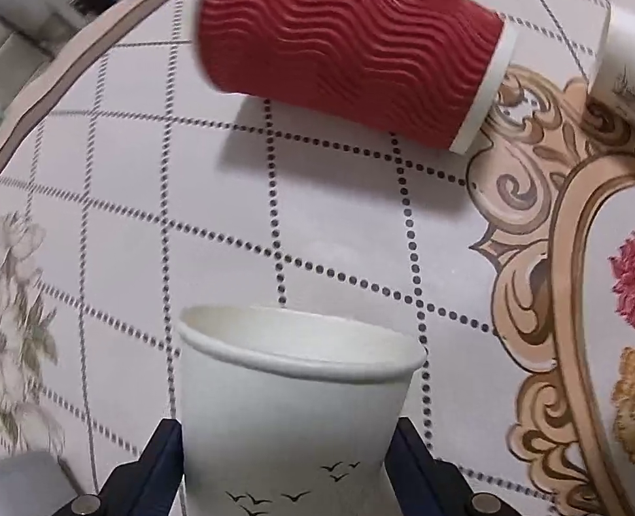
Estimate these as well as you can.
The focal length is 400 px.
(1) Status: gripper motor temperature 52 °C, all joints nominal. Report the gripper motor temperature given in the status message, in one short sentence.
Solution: The gripper motor temperature is 52 °C.
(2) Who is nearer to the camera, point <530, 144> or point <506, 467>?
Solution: Point <506, 467>.
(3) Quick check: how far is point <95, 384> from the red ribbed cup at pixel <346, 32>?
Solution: Approximately 19.9 centimeters.
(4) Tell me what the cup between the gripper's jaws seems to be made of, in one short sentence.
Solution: It seems to be made of paper.
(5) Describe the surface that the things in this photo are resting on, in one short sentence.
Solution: They are on a pale surface patterned with dotted lines, flowers and ornate brown scrollwork.
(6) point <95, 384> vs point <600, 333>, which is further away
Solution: Point <95, 384>.
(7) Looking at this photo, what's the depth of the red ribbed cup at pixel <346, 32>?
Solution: Approximately 12.1 centimeters.
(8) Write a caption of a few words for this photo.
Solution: Gripper at a white paper cup
